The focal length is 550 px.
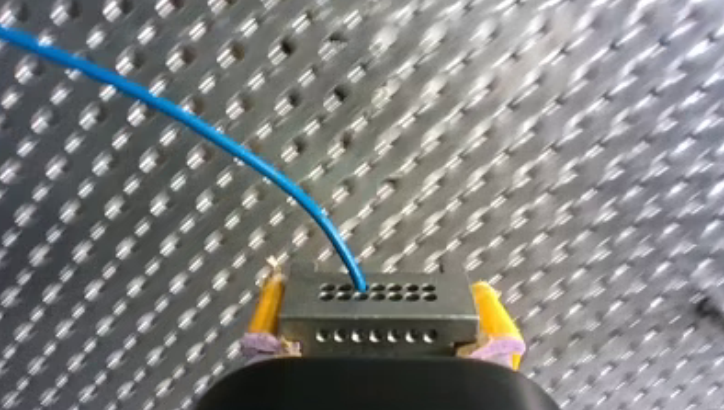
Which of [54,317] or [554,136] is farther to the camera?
[54,317]

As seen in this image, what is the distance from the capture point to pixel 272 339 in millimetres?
117

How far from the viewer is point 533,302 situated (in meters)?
0.27

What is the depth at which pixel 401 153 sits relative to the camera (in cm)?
23.9

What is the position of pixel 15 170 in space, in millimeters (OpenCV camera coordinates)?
(-148, -15, 240)

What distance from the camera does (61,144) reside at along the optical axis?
0.23 meters

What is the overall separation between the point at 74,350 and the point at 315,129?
165 mm

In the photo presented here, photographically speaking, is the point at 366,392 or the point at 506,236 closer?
the point at 366,392

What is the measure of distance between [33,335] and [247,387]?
0.789ft

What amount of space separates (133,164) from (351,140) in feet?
0.31

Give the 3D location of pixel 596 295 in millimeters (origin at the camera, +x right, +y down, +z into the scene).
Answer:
(115, 44, 270)

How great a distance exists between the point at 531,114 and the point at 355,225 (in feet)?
0.30

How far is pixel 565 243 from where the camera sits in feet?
0.85

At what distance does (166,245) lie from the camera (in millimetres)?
256

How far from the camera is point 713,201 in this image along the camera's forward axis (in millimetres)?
250

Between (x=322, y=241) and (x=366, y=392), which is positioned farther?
(x=322, y=241)

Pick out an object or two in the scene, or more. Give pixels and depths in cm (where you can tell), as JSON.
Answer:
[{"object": "blue cable", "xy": [212, 133]}, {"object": "dark multi-hole connector", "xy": [379, 331], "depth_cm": 11.7}]

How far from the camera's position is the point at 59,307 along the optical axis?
0.27 m
